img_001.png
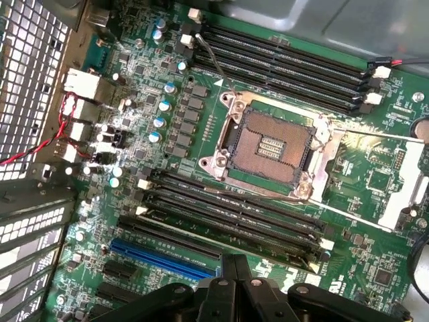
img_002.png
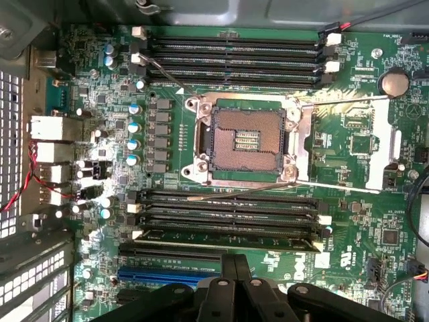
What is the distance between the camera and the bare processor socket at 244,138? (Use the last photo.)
I'd estimate 8.5 inches.
